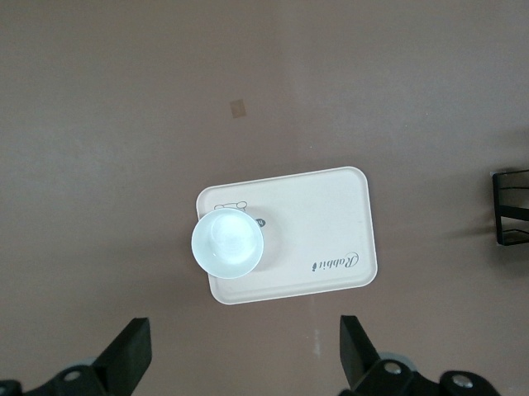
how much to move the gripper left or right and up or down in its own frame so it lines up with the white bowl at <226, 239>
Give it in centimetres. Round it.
Left: 6 centimeters, down: 4 centimeters.
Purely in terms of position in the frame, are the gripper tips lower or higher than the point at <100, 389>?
Higher.
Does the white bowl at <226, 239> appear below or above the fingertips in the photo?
Above.
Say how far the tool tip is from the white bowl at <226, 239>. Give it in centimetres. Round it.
About 41 centimeters.
